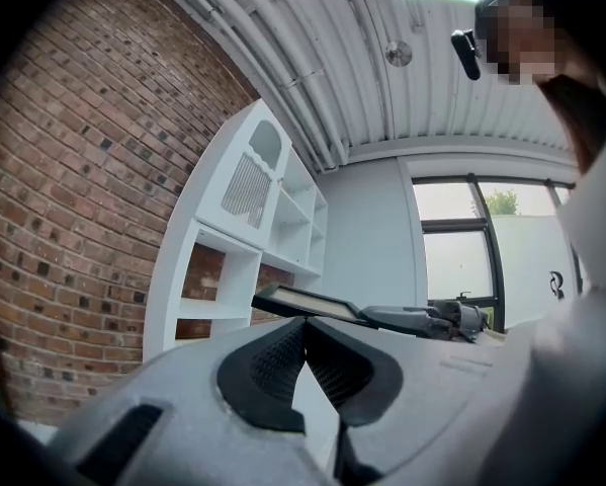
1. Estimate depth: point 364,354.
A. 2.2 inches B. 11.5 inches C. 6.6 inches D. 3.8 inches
A.
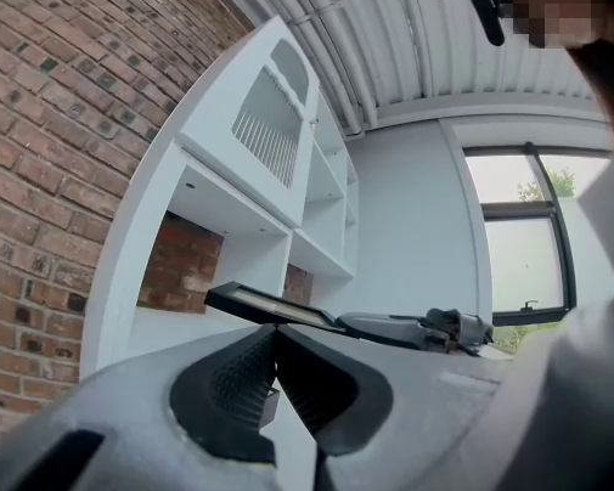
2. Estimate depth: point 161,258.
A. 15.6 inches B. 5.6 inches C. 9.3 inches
A.
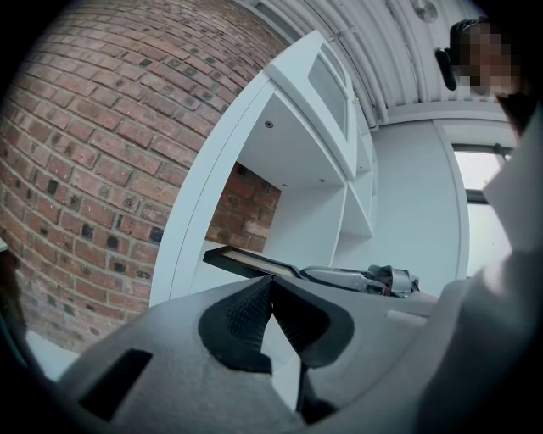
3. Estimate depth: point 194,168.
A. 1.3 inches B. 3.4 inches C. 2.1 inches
B.
